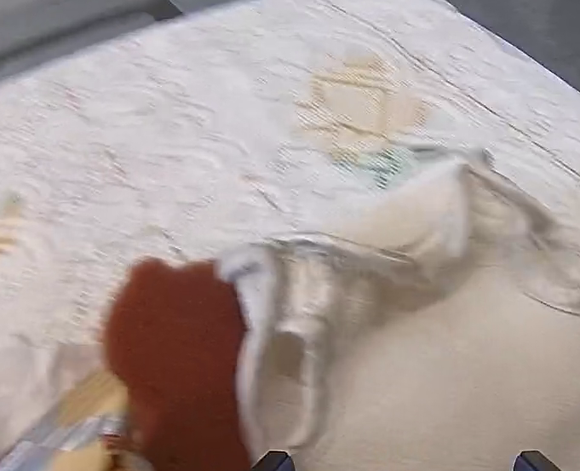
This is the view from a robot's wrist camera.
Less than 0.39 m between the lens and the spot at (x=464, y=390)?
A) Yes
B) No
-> A)
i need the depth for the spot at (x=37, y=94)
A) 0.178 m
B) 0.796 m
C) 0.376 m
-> C)
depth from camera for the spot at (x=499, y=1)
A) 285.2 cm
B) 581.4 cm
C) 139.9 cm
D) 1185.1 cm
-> C)
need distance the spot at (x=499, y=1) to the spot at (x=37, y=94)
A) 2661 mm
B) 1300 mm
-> B)
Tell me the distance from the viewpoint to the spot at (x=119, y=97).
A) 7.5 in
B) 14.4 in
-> B)
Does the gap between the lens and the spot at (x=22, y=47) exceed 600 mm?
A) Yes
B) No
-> A)
